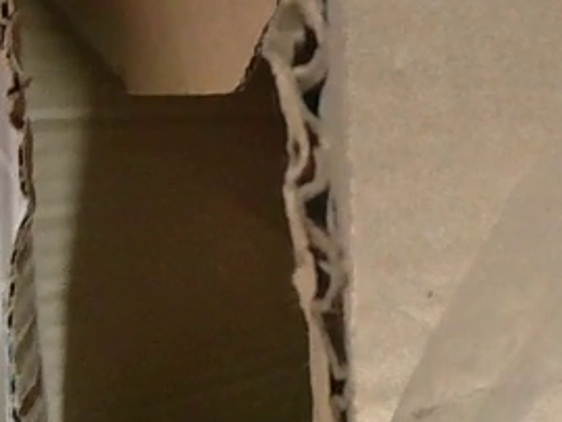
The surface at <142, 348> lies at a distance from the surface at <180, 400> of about 18 mm.
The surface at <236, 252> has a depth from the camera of 236 mm.
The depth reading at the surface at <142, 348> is 222 mm.
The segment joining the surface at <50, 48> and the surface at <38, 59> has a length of 4 mm.
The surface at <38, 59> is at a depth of 202 mm.
